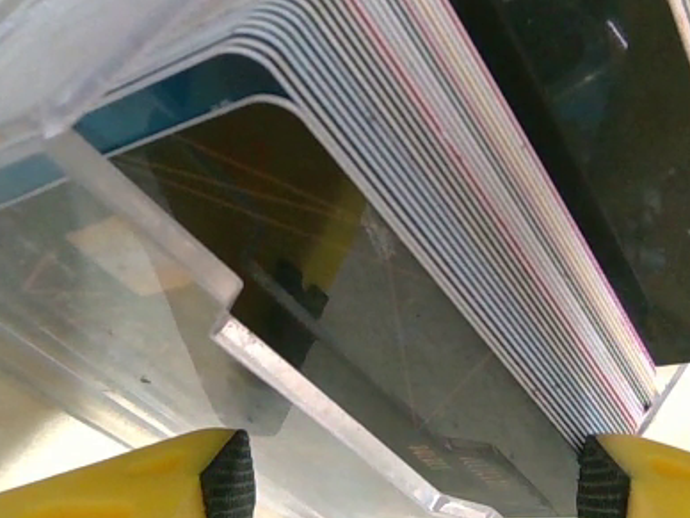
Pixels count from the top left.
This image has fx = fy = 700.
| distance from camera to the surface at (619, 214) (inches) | 3.3 |
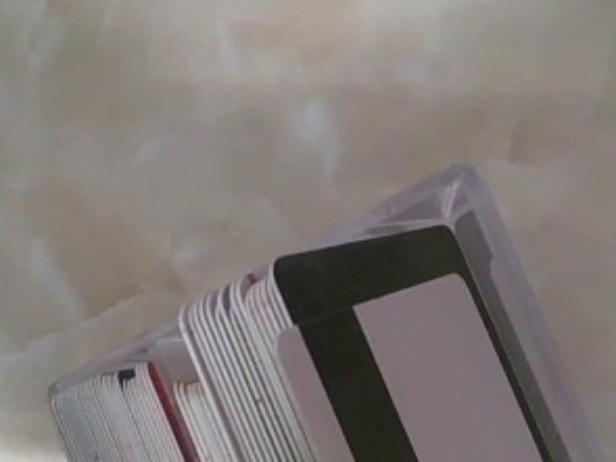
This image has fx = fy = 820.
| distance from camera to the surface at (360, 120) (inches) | 7.0 |
